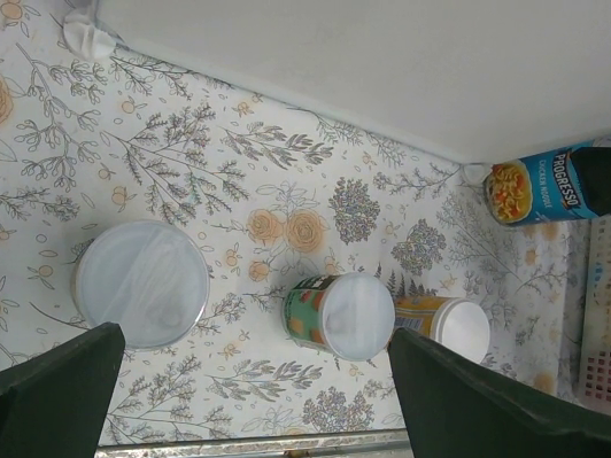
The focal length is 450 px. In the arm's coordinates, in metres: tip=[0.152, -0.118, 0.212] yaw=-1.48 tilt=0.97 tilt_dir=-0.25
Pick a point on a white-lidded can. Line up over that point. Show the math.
White-lidded can: pixel (140, 278)
Spot straight below the gripper: (161, 316)
Gap right in the picture ≈ -0.013 m
Gap up in the picture ≈ 0.021 m
Picture right, in the arm's axes = (cos(yaw), sin(yaw)) = (cos(-1.48), sin(-1.48)) = (0.091, -0.996)
Picture up, in the arm's axes = (-sin(yaw), cos(yaw)) = (0.996, 0.091)
Move = gap right × picture right + gap up × picture up = -0.013 × (0.091, -0.996) + 0.021 × (0.996, 0.091) = (0.020, 0.015) m
Target = tip + move = (0.152, -0.118) + (0.020, 0.015) = (0.172, -0.103) m
Length of the move = √(0.020² + 0.015²) = 0.025 m
Lined up before moving (within 0.02 m)? 0.025 ≥ 0.02, so no
